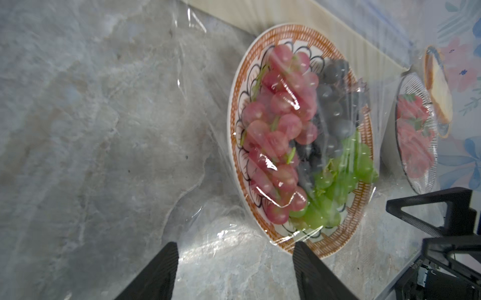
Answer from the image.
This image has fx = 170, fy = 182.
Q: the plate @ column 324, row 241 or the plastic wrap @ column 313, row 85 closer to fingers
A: The plate.
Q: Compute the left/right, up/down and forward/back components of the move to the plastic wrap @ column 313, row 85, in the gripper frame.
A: Right 6.8 cm, up 7.0 cm and forward 9.6 cm.
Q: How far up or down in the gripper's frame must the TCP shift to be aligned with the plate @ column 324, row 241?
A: Down 5.7 cm.
